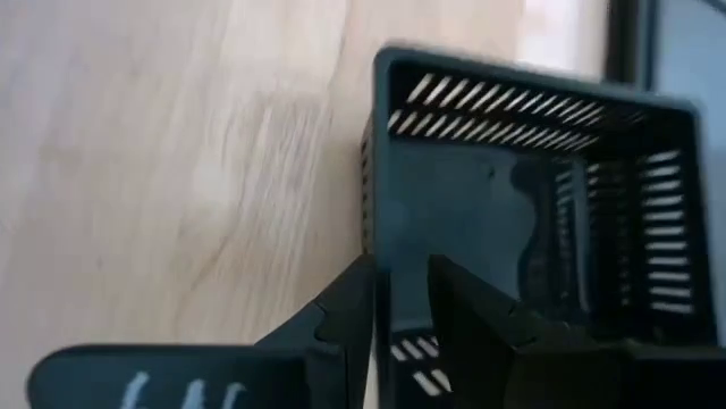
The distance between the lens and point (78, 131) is 4.8 inches.
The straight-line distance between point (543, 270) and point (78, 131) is 7.9 inches.
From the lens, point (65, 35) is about 4.9 inches away.
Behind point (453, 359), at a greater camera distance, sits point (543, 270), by 3.7 inches.
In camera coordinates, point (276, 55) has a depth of 5.9 inches.
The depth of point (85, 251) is 4.7 inches.
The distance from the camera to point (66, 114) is 4.8 inches.
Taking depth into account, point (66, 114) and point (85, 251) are 1.8 inches apart.
